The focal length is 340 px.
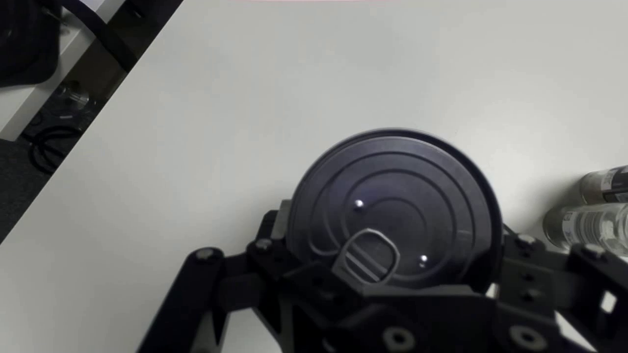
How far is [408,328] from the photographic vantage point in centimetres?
7.2

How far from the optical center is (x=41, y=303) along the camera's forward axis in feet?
1.291

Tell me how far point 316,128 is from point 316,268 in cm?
29.6

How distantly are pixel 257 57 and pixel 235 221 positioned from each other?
0.647 ft

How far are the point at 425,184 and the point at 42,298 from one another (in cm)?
46.4

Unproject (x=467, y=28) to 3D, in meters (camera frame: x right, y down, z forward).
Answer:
(0.179, -0.166, 0.378)

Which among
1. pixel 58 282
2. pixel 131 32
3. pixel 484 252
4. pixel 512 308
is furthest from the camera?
pixel 131 32

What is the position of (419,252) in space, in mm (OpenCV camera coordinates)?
(45, 31, 135)

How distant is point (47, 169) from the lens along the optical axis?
0.759 m

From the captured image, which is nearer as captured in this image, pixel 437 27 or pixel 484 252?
pixel 484 252

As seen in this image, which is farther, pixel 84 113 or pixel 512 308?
pixel 84 113

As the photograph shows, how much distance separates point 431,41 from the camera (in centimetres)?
38.1

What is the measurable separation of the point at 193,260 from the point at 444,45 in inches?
14.71

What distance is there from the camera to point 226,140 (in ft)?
1.290

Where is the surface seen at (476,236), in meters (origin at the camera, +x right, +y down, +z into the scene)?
(0.066, 0.024, 0.133)

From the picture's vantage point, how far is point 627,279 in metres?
0.102

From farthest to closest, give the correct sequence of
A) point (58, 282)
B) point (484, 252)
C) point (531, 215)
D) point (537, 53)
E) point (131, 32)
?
point (131, 32)
point (58, 282)
point (537, 53)
point (531, 215)
point (484, 252)

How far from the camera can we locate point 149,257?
0.385 m

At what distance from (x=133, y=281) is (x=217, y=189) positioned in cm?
14.2

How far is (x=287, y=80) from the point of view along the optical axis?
39.5cm

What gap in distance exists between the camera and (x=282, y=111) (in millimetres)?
391

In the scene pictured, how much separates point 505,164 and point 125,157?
0.431 metres

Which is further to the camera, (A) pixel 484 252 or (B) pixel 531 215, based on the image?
(B) pixel 531 215
